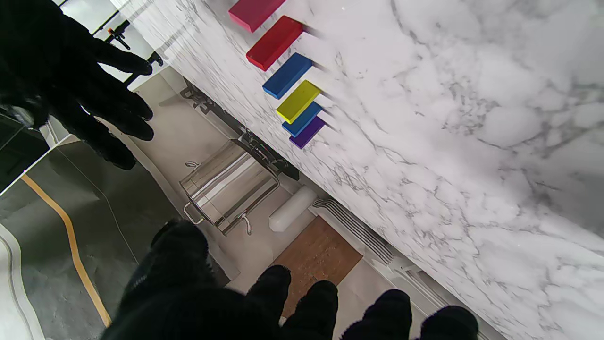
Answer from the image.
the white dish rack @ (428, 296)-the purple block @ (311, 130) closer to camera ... The purple block.
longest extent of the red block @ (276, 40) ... 2 inches.
